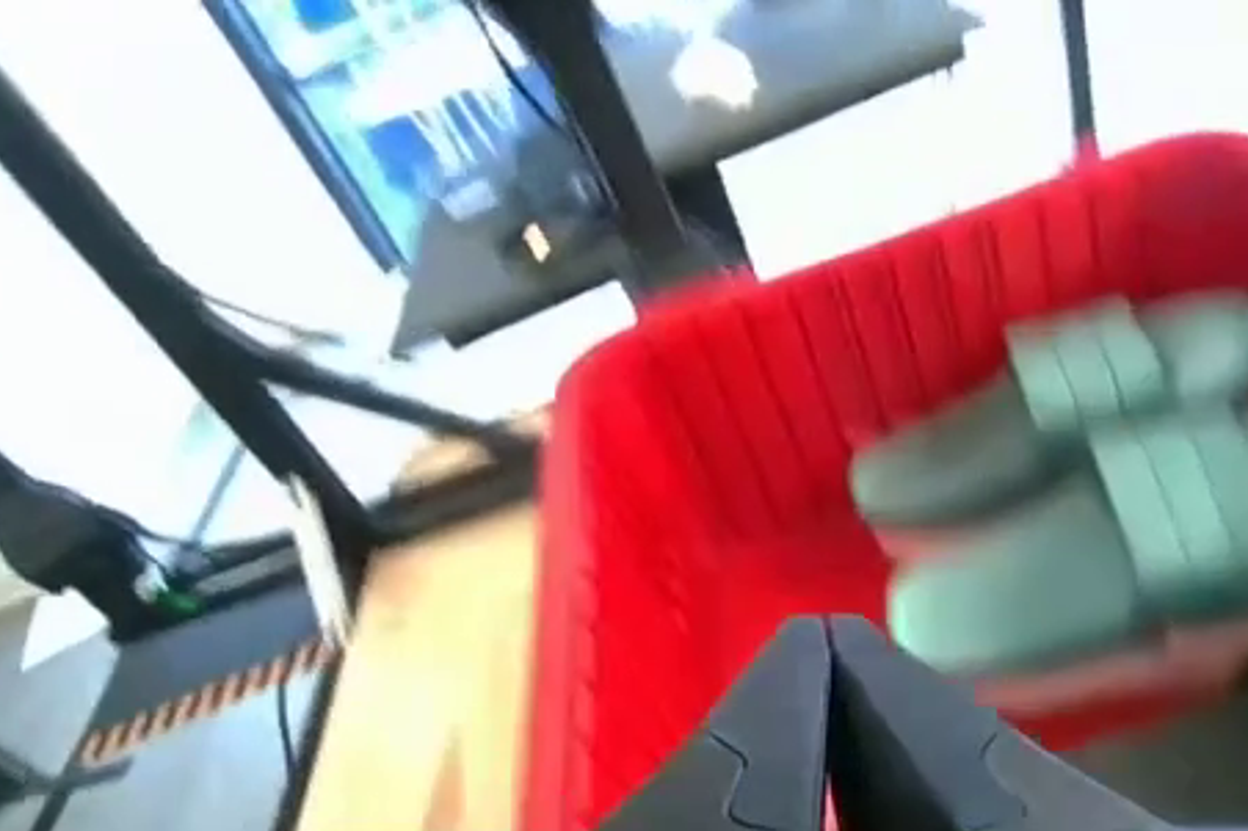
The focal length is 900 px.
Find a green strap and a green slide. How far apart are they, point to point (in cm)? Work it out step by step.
Green strap: at (1183, 473), depth: about 43.4 cm
Green slide: at (1108, 363), depth: about 52.3 cm
Gap in the image plane: about 6.7 cm
Depth gap = 52.3 - 43.4 = 8.9 cm
Straight-line distance = sqrt(gap in the image plane^2 + depth gap^2) = sqrt(6.7^2 + 8.9^2) = 11.1 cm
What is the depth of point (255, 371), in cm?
73.1
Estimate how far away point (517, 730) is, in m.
0.627
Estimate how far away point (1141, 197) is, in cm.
55.3
